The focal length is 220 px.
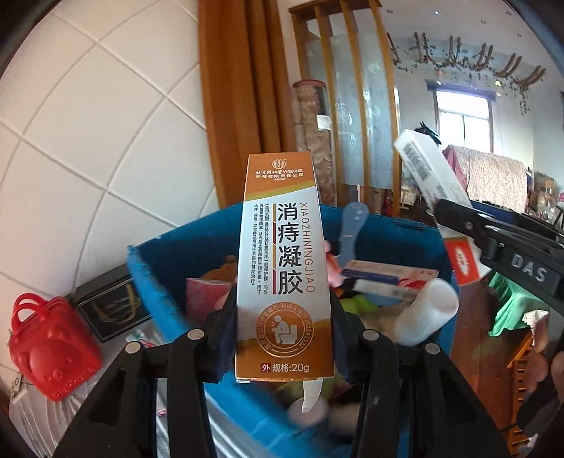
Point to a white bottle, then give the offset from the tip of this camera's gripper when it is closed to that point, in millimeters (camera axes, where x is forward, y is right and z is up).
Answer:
(427, 310), offset (23, 131, -30)

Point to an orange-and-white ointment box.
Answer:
[282, 254]

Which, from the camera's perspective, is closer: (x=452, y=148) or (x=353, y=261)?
(x=353, y=261)

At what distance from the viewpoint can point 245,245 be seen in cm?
11.7

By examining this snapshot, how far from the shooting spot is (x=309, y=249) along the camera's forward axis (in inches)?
4.42

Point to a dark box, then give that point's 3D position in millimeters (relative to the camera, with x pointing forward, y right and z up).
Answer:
[109, 302], at (482, -519, -196)

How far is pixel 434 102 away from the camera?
8.234ft

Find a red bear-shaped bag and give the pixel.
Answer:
(49,345)

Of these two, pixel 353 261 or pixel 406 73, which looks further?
pixel 406 73

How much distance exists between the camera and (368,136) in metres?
1.233

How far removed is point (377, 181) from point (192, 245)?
4.215 feet

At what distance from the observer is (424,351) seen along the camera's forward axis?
2.39 inches

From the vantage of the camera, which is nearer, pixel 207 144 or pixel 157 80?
pixel 157 80

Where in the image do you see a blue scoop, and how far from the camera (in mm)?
(352, 229), 393 mm

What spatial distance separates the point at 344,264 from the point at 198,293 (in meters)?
0.255

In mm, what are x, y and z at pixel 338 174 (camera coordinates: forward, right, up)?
(1459, 412, 455)

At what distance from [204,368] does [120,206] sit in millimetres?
763

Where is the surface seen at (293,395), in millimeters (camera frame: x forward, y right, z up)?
(164, 12, -148)

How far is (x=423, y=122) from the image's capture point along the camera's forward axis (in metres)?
2.791

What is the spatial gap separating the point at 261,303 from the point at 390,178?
1.461 metres

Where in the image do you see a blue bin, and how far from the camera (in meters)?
(165, 260), 0.472 meters

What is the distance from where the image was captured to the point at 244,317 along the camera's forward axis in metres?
0.098

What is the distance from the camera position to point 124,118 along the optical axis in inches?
20.45
